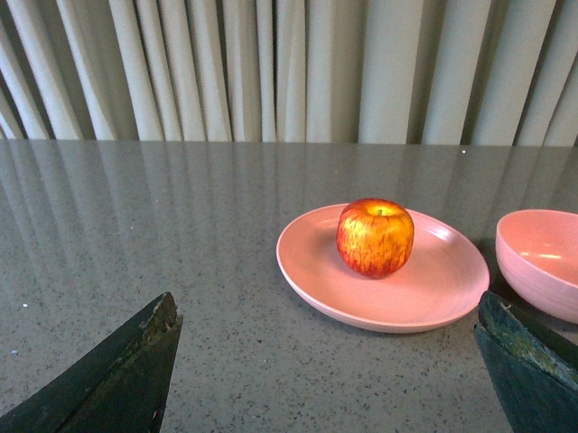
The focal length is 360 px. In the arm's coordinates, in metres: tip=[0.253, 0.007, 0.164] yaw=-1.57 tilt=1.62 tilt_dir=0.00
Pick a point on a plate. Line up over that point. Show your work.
Plate: at (424, 299)
Spot straight below the gripper: below the image
Offset right in the image ≈ 0.116 m
Offset up in the image ≈ 0.169 m
Image right, in the arm's axes = (cos(yaw), sin(yaw)) = (cos(-1.57), sin(-1.57)) = (0.001, -1.000)
Image up, in the arm's axes = (-sin(yaw), cos(yaw)) = (1.000, 0.001)
Move = offset right · image right + offset up · image up = 0.116 · (0.001, -1.000) + 0.169 · (1.000, 0.001) = (0.169, -0.116) m
Target = tip + move = (0.253, 0.007) + (0.169, -0.116) = (0.422, -0.109) m
Distance to move = √(0.169² + (-0.116)²) = 0.205 m
Lined up before moving (within 0.02 m)? 0.205 ≥ 0.02, so no
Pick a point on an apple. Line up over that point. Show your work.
Apple: at (377, 236)
Spot straight below the gripper: below the image
Offset right in the image ≈ 0.070 m
Offset up in the image ≈ 0.188 m
Image right, in the arm's axes = (cos(yaw), sin(yaw)) = (cos(-1.57), sin(-1.57)) = (0.001, -1.000)
Image up, in the arm's axes = (-sin(yaw), cos(yaw)) = (1.000, 0.001)
Move = offset right · image right + offset up · image up = 0.070 · (0.001, -1.000) + 0.188 · (1.000, 0.001) = (0.188, -0.070) m
Target = tip + move = (0.253, 0.007) + (0.188, -0.070) = (0.441, -0.063) m
Distance to move = √(0.188² + (-0.070)²) = 0.201 m
Lined up before moving (within 0.02 m)? 0.201 ≥ 0.02, so no
